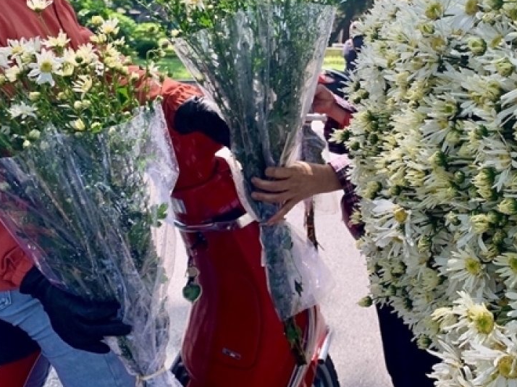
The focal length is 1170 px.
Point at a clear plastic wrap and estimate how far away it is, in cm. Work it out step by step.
Position in the image: (268, 119)
Edge pixels: (255, 10), (291, 315)
Apparent size = sqrt((291 - 255)^2 + (315 - 10)^2) = 307 px
Physical size ≈ 48.0 cm
Depth = focal length * physical size / apparent size = 1170 * 48.0 / 307 = 182.9 cm
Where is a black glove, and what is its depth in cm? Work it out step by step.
Position in the image: (76, 314)
Edge pixels: (22, 281), (122, 336)
Apparent size = sqrt((122 - 22)^2 + (336 - 281)^2) = 114 px
Physical size ≈ 16.6 cm
Depth = focal length * physical size / apparent size = 1170 * 16.6 / 114 = 170.4 cm
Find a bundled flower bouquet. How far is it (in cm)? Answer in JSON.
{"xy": [253, 53], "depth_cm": 177.8}
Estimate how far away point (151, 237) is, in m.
1.69
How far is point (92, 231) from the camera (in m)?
1.64
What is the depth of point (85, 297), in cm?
168.4
